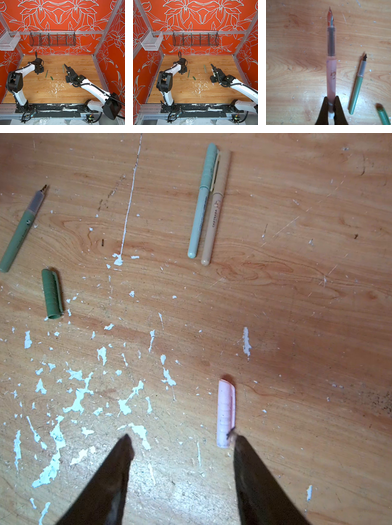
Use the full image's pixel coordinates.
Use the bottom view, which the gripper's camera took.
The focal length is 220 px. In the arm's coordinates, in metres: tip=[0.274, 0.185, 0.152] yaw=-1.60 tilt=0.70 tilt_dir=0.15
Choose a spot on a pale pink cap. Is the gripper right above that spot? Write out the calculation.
Pale pink cap: at (226, 413)
Where the gripper would land: (199, 405)
Gap right in the image ≈ 0.027 m
Gap up in the image ≈ -0.005 m
Image right, in the arm's axes = (cos(yaw), sin(yaw)) = (cos(-1.60), sin(-1.60)) = (-0.029, -1.000)
Image up, in the arm's axes = (-sin(yaw), cos(yaw)) = (1.000, -0.029)
Move = gap right × image right + gap up × image up = 0.027 × (-0.029, -1.000) + (-0.005) × (1.000, -0.029) = (-0.006, -0.027) m
Goal = tip + move = (0.274, 0.185) + (-0.006, -0.027) = (0.268, 0.158) m
Distance to move = √((-0.006)² + (-0.027)²) = 0.028 m
Lined up (within 0.02 m)? 0.028 ≥ 0.02, so no
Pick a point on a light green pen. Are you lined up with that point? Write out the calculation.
Light green pen: at (201, 201)
Where the gripper would land: (199, 405)
Gap right in the image ≈ 0.008 m
Gap up in the image ≈ 0.215 m
Image right, in the arm's axes = (cos(yaw), sin(yaw)) = (cos(-1.60), sin(-1.60)) = (-0.029, -1.000)
Image up, in the arm's axes = (-sin(yaw), cos(yaw)) = (1.000, -0.029)
Move = gap right × image right + gap up × image up = 0.008 × (-0.029, -1.000) + 0.215 × (1.000, -0.029) = (0.215, -0.014) m
Goal = tip + move = (0.274, 0.185) + (0.215, -0.014) = (0.489, 0.171) m
Distance to move = √(0.215² + (-0.014)²) = 0.215 m
Lined up (within 0.02 m)? 0.215 ≥ 0.02, so no
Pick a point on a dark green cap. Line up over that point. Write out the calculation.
Dark green cap: at (52, 294)
Where the gripper would land: (199, 405)
Gap right in the image ≈ -0.170 m
Gap up in the image ≈ 0.116 m
Image right, in the arm's axes = (cos(yaw), sin(yaw)) = (cos(-1.60), sin(-1.60)) = (-0.029, -1.000)
Image up, in the arm's axes = (-sin(yaw), cos(yaw)) = (1.000, -0.029)
Move = gap right × image right + gap up × image up = -0.170 × (-0.029, -1.000) + 0.116 × (1.000, -0.029) = (0.121, 0.167) m
Goal = tip + move = (0.274, 0.185) + (0.121, 0.167) = (0.395, 0.352) m
Distance to move = √(0.121² + 0.167²) = 0.206 m
Lined up before the move (within 0.02 m)? 0.206 ≥ 0.02, so no
